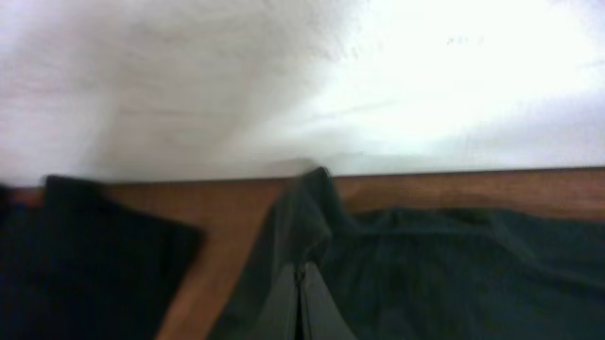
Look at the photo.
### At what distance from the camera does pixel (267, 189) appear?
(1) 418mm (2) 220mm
(2)

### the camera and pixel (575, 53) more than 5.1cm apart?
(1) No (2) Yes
(2)

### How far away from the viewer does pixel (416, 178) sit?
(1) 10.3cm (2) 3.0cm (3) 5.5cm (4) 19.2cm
(4)

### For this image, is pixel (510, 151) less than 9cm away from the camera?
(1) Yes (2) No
(2)

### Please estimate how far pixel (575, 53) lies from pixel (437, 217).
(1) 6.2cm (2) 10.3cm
(2)

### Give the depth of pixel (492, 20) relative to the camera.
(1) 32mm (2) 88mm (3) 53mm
(2)

